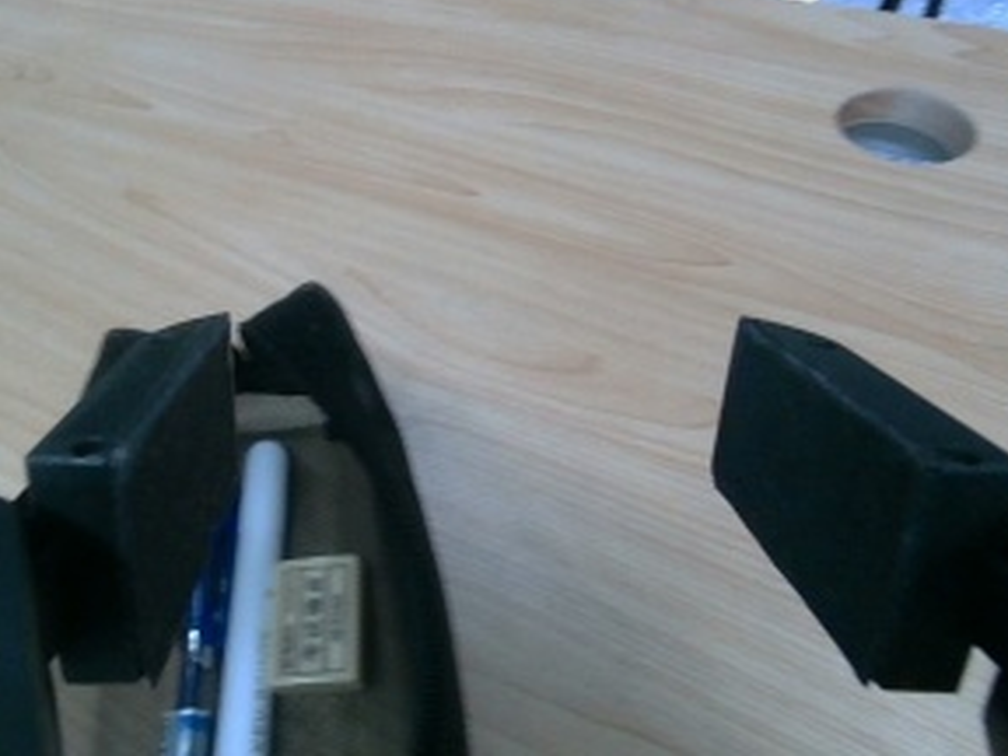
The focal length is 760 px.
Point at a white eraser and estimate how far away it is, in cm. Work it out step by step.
Pixel: (316, 582)
Endpoints: (316, 558), (316, 691)
Apparent size = 691 - 558 = 133 px
Real size ~ 3.5 cm
Depth = focal length * real size / apparent size = 760 * 3.5 / 133 = 20.0 cm
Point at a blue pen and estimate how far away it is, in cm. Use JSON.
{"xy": [187, 719], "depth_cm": 18.9}
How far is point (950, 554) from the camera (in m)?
0.069
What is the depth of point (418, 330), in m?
0.266
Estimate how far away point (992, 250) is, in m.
0.260
